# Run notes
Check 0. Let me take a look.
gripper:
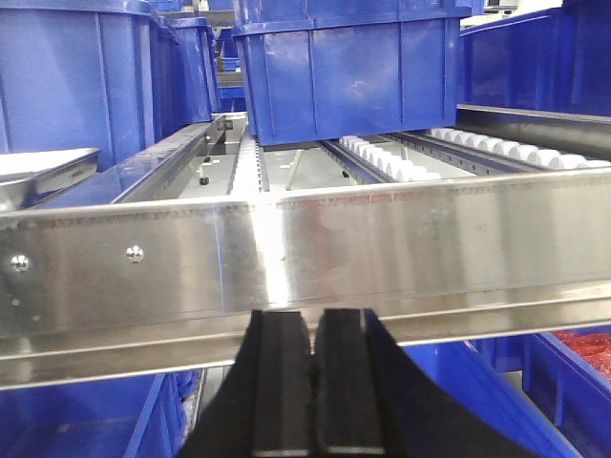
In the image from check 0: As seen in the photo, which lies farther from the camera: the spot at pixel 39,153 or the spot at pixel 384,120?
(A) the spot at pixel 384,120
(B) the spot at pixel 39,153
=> A
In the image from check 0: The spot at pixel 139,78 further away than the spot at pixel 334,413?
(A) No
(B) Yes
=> B
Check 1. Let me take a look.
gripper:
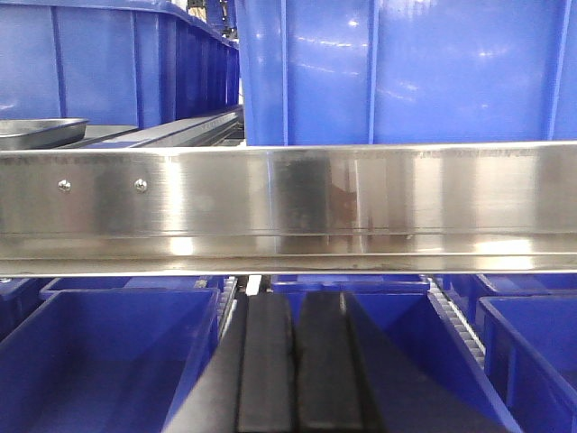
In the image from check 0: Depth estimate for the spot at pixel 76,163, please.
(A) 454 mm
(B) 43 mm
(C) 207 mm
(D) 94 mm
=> A
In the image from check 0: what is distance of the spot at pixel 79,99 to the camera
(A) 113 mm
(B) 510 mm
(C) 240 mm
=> B
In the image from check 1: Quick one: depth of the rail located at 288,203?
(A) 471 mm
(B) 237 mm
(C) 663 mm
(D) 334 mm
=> D
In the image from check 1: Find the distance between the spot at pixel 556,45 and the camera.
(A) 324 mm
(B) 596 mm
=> A
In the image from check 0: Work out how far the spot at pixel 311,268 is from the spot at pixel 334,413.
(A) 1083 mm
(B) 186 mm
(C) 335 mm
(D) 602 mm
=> B
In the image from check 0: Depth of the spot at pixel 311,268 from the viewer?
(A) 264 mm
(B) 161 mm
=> A
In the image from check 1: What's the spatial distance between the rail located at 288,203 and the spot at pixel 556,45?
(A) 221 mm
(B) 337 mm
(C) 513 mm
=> A
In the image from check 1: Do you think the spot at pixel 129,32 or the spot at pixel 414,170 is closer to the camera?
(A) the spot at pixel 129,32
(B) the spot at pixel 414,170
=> B
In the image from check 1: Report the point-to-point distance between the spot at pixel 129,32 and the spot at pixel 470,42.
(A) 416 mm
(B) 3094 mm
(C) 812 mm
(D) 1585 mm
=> A
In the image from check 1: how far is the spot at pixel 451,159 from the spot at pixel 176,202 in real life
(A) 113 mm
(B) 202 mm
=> B
